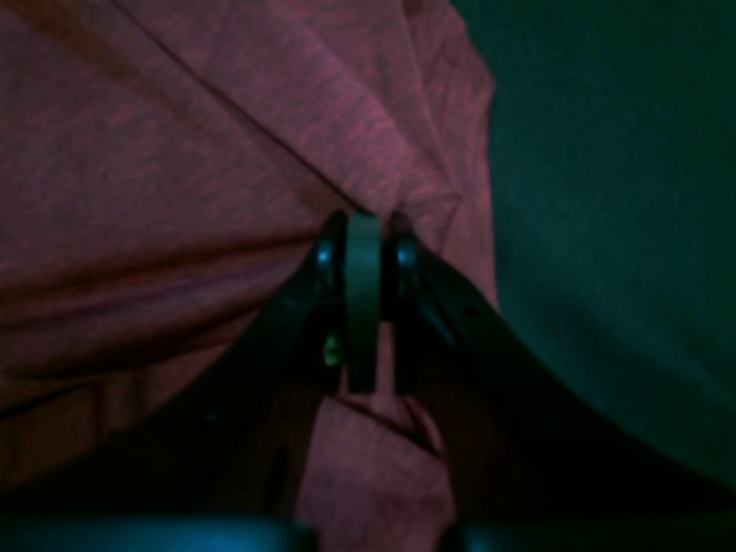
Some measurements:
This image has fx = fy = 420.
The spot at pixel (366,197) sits 13 cm from the camera.
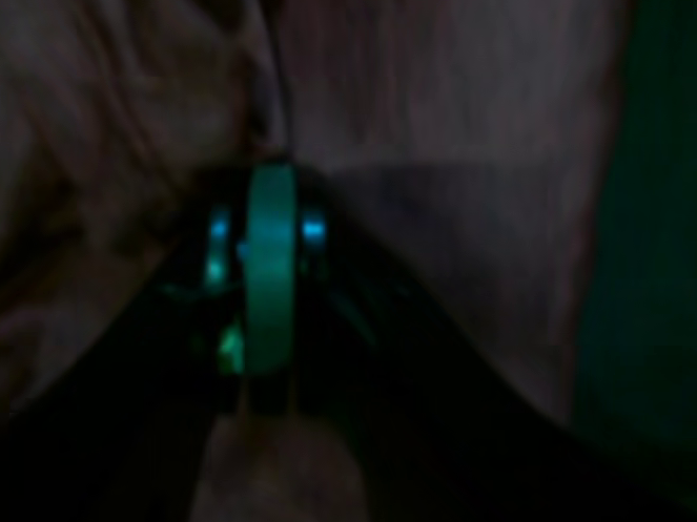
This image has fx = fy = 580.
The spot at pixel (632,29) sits 12 cm from the camera.
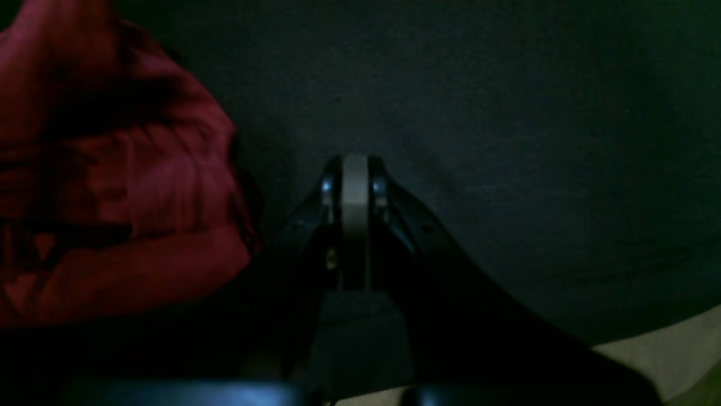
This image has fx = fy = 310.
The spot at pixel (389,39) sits 18 cm from the camera.
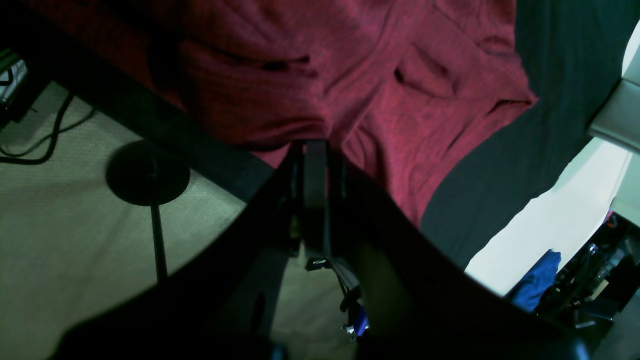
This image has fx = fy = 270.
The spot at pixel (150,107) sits 11 cm from the camera.
